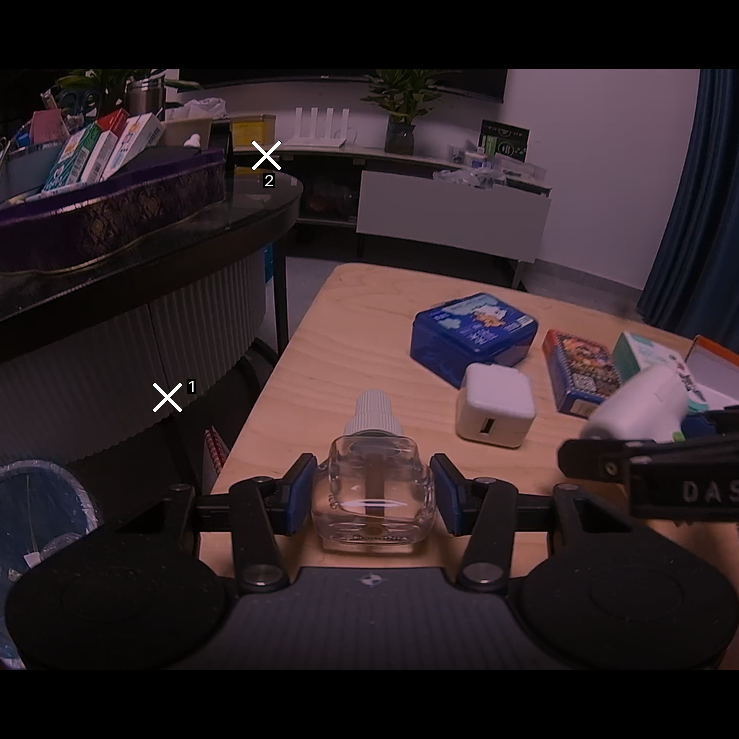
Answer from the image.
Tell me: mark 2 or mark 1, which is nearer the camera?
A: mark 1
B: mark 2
A

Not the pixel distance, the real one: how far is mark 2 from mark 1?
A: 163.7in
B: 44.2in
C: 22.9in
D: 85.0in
B

